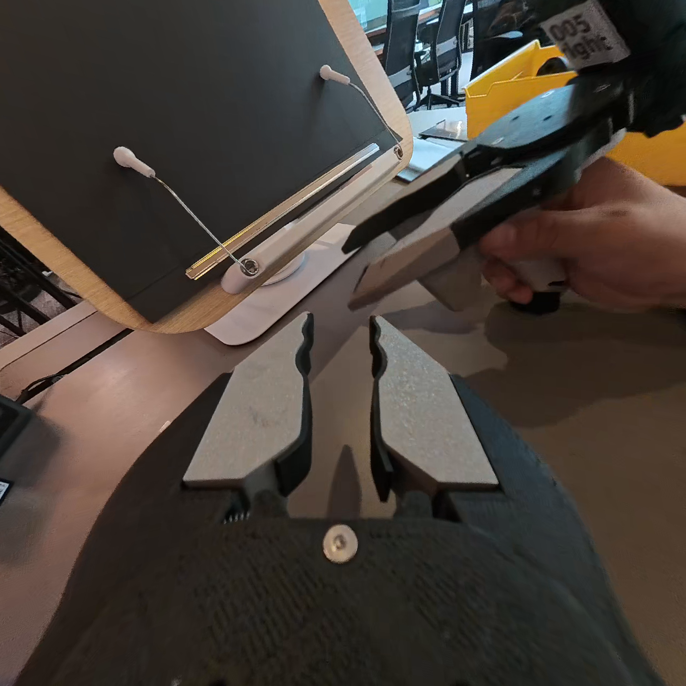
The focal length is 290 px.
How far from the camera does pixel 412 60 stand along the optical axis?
7.593ft

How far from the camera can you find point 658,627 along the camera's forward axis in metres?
0.11

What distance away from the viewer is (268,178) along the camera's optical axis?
21.2cm

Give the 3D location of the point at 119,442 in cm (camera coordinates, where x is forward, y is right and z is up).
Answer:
(23.6, -18.3, -8.1)

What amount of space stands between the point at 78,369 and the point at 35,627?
0.24m

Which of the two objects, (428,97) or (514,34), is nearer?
(514,34)

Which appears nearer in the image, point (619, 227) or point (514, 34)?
point (619, 227)

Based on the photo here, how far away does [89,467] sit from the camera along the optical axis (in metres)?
0.23

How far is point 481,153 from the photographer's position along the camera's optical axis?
0.557ft

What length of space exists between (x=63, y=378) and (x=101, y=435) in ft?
0.42

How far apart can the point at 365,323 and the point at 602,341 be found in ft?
0.55

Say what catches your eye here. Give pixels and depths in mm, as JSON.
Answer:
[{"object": "tilted black book stand", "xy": [185, 130], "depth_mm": 185}, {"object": "yellow bin", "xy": [493, 96], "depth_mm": 312}, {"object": "brown table", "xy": [575, 427], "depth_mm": 162}]

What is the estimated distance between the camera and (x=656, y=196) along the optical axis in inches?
5.64

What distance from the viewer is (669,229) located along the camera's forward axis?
13.7cm

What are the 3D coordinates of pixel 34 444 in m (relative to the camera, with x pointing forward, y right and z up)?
(0.259, -0.278, -0.091)

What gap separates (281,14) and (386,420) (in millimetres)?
329

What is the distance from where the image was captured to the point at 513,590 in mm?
45

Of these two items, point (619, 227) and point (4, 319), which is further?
point (4, 319)
